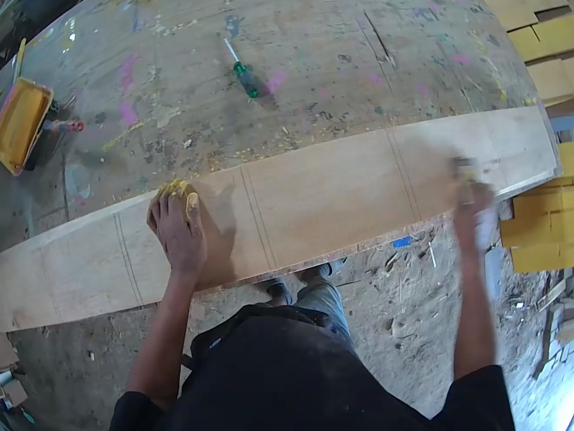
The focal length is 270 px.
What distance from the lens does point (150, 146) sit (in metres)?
0.568

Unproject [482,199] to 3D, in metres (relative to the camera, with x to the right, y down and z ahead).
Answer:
(0.377, -0.032, 0.421)

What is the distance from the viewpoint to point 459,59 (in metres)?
0.593

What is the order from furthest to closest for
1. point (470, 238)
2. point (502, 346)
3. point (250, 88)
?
point (502, 346) → point (250, 88) → point (470, 238)

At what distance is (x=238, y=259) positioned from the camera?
1.572 ft

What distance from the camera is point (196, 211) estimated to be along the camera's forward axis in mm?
436

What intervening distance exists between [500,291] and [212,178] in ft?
6.382

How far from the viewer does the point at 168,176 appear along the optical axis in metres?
0.563

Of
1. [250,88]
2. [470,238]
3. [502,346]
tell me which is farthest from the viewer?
[502,346]

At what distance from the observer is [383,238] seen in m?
0.566

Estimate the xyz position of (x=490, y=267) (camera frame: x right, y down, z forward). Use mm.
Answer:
(1340, 346, 1386)

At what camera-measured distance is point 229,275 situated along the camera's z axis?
0.481 meters

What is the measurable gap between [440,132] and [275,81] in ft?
1.298

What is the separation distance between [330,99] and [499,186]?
458mm

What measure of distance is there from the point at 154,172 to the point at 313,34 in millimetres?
527

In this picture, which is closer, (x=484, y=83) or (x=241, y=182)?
(x=241, y=182)

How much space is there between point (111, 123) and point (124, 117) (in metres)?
0.044

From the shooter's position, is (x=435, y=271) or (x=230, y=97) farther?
(x=435, y=271)

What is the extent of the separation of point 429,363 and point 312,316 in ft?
4.424

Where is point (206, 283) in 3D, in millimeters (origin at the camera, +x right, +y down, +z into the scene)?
(-151, 126, 478)

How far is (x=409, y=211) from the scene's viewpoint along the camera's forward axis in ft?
1.573

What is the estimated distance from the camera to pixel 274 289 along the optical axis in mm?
1354
